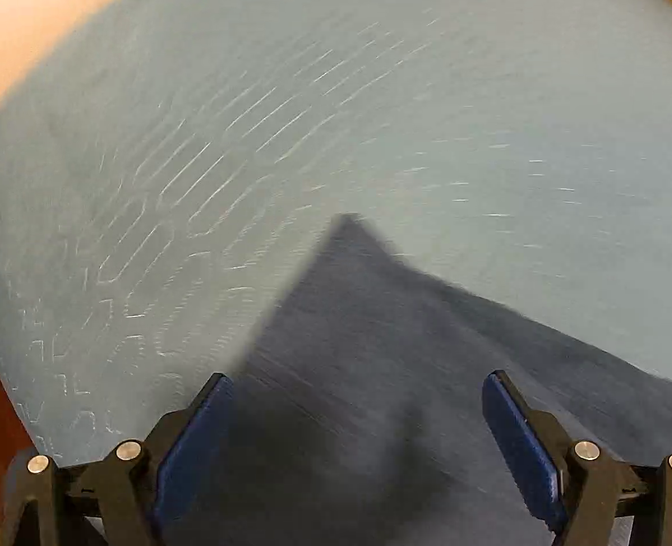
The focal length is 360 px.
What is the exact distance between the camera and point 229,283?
0.204 meters

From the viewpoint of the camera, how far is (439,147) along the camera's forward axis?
0.235 metres

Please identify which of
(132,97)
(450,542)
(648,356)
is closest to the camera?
(450,542)

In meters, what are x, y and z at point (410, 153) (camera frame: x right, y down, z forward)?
(0.050, -0.082, 0.232)

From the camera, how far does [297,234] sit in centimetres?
21.3

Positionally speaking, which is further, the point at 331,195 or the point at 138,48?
the point at 138,48

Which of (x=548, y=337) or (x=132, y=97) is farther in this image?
(x=132, y=97)

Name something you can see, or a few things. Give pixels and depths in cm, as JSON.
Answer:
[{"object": "jeans", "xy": [374, 421], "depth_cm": 18.3}]

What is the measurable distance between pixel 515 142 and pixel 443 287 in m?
0.139

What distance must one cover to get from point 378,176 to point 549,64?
254 mm

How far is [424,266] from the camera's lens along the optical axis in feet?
0.685

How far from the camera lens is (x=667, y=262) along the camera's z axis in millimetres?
218

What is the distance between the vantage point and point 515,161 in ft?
0.772

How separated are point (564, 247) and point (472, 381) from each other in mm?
120

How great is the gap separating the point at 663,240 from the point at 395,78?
0.927ft

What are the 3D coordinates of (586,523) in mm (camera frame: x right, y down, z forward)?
(49, 50, 45)

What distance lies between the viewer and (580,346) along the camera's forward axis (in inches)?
7.67

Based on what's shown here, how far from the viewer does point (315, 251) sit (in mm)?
209
